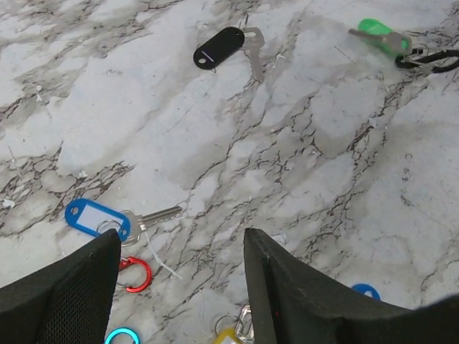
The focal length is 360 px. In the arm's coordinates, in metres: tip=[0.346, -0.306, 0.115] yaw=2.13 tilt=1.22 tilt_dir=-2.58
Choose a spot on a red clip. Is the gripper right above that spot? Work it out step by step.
Red clip: pixel (144, 264)
Spot straight below the gripper: (186, 269)
Offset right in the picture ≈ -0.027 m
Offset up in the picture ≈ 0.003 m
Picture right, in the arm's axes = (cos(yaw), sin(yaw)) = (cos(2.13), sin(2.13)) = (-0.531, 0.848)
Picture up, in the arm's axes = (-sin(yaw), cos(yaw)) = (-0.848, -0.531)
Move = offset right × picture right + offset up × picture up = -0.027 × (-0.531, 0.848) + 0.003 × (-0.848, -0.531) = (0.012, -0.024) m
Goal = tip + move = (0.346, -0.306) + (0.012, -0.024) = (0.358, -0.330) m
Distance to move = √(0.012² + (-0.024)²) = 0.027 m
Lined up (within 0.02 m)? 0.027 ≥ 0.02, so no
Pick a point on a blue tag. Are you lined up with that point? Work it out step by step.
Blue tag: pixel (87, 215)
Spot straight below the gripper: (186, 269)
Offset right in the picture ≈ -0.069 m
Offset up in the picture ≈ 0.037 m
Picture right, in the arm's axes = (cos(yaw), sin(yaw)) = (cos(2.13), sin(2.13)) = (-0.531, 0.848)
Picture up, in the arm's axes = (-sin(yaw), cos(yaw)) = (-0.848, -0.531)
Move = offset right × picture right + offset up × picture up = -0.069 × (-0.531, 0.848) + 0.037 × (-0.848, -0.531) = (0.005, -0.078) m
Goal = tip + move = (0.346, -0.306) + (0.005, -0.078) = (0.351, -0.384) m
Distance to move = √(0.005² + (-0.078)²) = 0.078 m
Lined up (within 0.02 m)? 0.078 ≥ 0.02, so no
